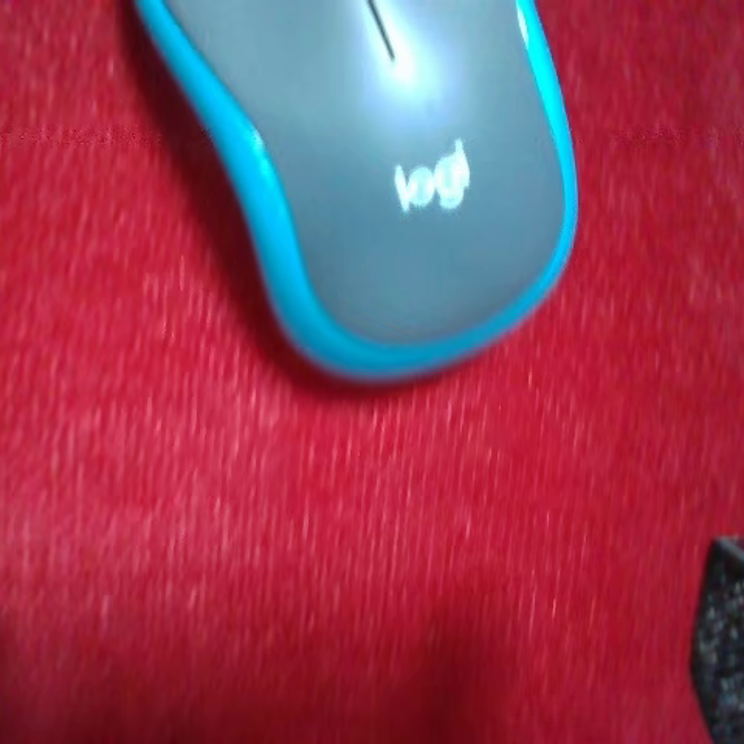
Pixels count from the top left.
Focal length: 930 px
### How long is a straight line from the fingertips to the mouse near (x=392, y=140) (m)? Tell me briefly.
Looks like 0.066 metres.

